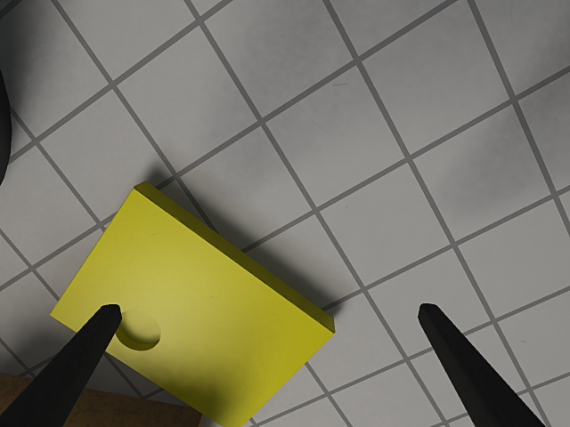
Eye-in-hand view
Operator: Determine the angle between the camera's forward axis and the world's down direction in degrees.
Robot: ~17°.
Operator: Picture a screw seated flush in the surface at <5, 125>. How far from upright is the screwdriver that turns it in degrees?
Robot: ~90°.
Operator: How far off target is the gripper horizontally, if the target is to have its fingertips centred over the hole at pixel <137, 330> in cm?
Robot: ~6.4 cm.
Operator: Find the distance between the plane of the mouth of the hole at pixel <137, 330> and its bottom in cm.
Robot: ~0.5 cm.
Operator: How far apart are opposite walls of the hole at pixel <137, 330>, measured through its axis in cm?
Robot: ~1.9 cm.
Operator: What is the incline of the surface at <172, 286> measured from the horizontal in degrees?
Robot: ~0°.
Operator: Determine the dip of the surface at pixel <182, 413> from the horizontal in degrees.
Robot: ~90°.
